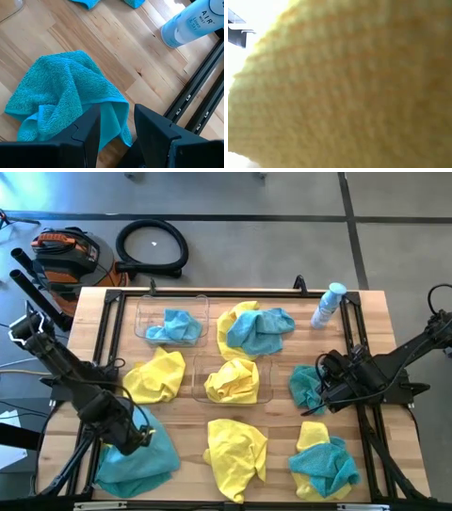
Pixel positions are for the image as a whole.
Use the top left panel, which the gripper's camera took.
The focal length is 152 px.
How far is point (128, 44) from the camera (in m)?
0.29
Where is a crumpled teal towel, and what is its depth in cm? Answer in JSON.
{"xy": [65, 93], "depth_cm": 20.4}
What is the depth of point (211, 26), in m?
0.23
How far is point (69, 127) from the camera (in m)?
0.07
